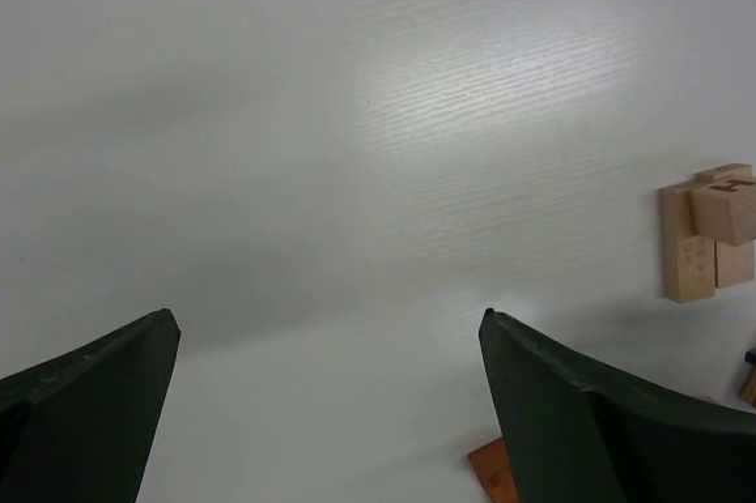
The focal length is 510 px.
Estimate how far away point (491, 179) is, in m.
0.307
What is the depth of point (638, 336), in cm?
34.3
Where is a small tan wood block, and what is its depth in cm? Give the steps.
Position in the image: (688, 251)
Endpoints: (685, 183), (691, 301)
Span in the image = √((691 - 685)² + (301 - 183)²) = 118 px
Actual span ≈ 7.6 cm
Depth = focal length · actual span / span in the image = 510 · 7.6 / 118 = 32.8 cm
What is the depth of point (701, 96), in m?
0.303
